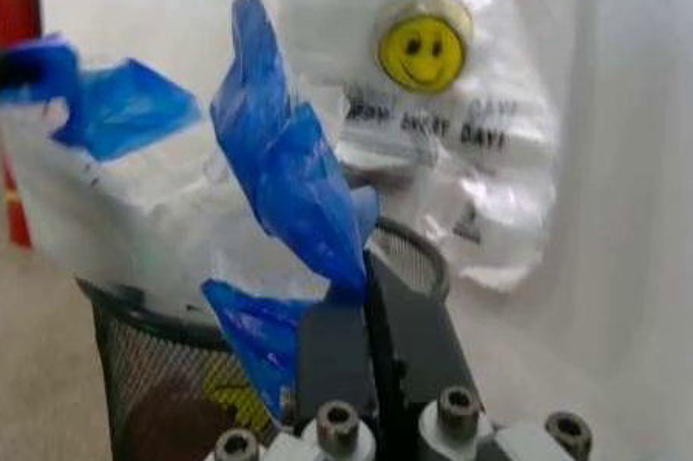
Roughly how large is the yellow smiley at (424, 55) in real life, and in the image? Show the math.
True size ≈ 8.6 cm
Opposite edges: (393, 24), (451, 82)
Size in the image = √((451 − 393)² + (82 − 24)²) = 82 px
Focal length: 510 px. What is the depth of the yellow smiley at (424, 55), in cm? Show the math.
Distance = focal length × true size / size in the image = 510 × 8.6 / 82 = 53.5 cm
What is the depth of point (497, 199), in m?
0.480
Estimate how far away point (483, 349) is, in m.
0.584
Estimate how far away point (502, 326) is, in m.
0.569
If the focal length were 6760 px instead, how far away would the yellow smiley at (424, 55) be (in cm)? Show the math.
Distance = focal length × true size / size in the image = 6760 × 8.6 / 82 = 709.0 cm
